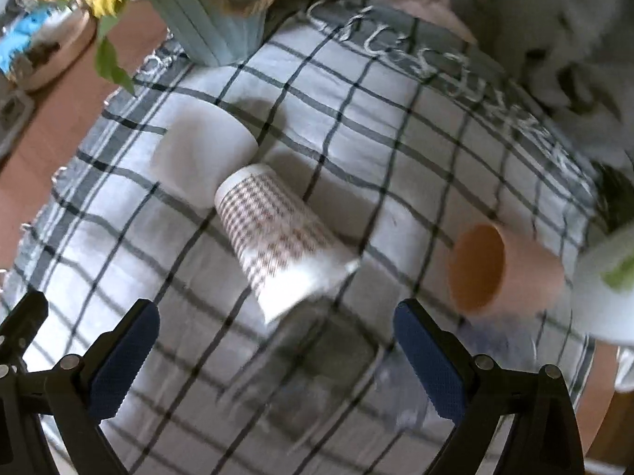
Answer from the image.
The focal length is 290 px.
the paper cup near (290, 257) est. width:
5.5 centimetres
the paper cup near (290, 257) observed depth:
15.5 centimetres
